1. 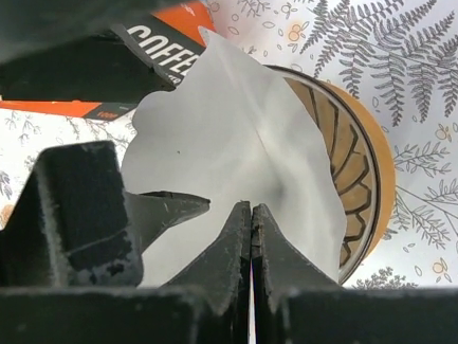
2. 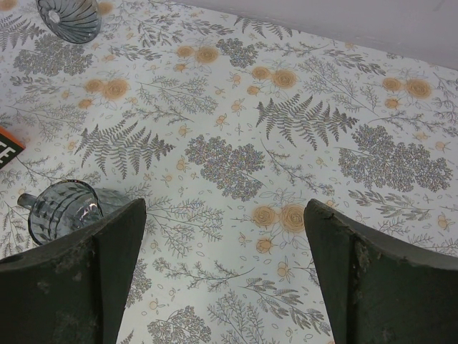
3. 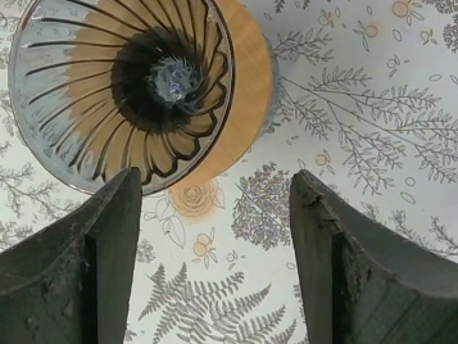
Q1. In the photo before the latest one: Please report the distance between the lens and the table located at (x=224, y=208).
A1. ~38.7 centimeters

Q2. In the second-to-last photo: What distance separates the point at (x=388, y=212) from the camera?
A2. ~37.2 centimeters

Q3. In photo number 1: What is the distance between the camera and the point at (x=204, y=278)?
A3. ~8.2 centimeters

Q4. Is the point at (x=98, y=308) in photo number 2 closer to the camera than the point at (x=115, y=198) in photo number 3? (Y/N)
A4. Y

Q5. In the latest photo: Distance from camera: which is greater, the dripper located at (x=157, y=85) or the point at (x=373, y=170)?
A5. the point at (x=373, y=170)

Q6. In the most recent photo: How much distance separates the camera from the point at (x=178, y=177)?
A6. ~21.7 centimeters

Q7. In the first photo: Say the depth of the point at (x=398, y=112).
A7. ~30.8 centimeters

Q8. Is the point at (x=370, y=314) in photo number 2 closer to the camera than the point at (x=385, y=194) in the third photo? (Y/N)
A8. Y

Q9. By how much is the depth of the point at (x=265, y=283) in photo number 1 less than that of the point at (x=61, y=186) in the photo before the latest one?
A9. 23.3 centimeters

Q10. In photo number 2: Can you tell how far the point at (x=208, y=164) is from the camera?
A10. ~41.5 centimeters

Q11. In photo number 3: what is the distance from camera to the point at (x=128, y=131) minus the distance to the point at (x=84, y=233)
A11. ~17.2 centimeters

